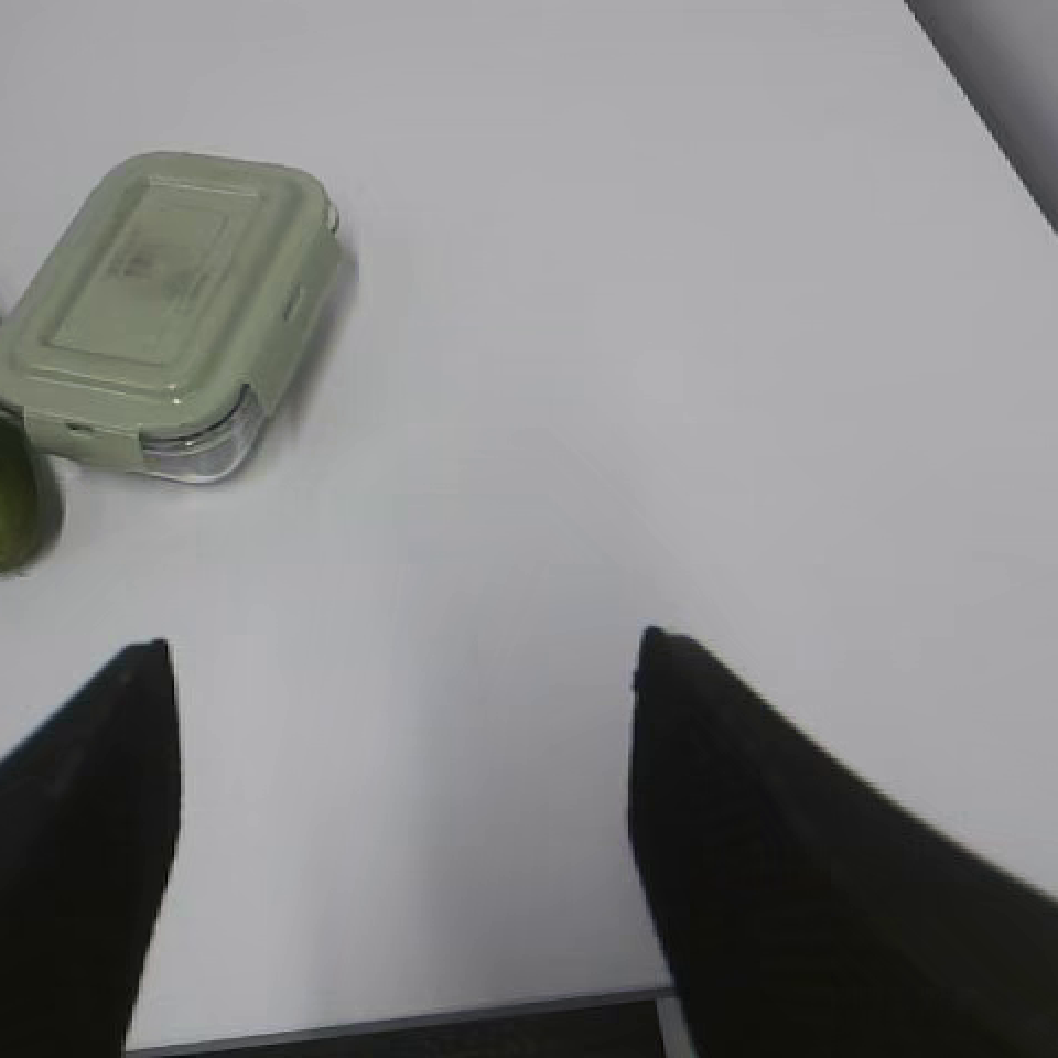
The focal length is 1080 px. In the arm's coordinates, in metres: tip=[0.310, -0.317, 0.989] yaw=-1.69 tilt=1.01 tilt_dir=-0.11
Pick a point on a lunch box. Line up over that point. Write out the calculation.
Lunch box: at (166, 298)
Spot straight below the gripper: (398, 1022)
Gap right in the picture ≈ -0.086 m
Gap up in the picture ≈ 0.246 m
Picture right, in the arm's axes = (cos(yaw), sin(yaw)) = (cos(-1.69), sin(-1.69)) = (-0.119, -0.993)
Picture up, in the arm's axes = (-sin(yaw), cos(yaw)) = (0.993, -0.119)
Move = gap right × picture right + gap up × picture up = -0.086 × (-0.119, -0.993) + 0.246 × (0.993, -0.119) = (0.255, 0.056) m
New position = tip + move = (0.310, -0.317) + (0.255, 0.056) = (0.565, -0.261) m
Length of the move = √(0.255² + 0.056²) = 0.261 m
Lined up before the move (within 0.02 m)? 0.261 ≥ 0.02, so no
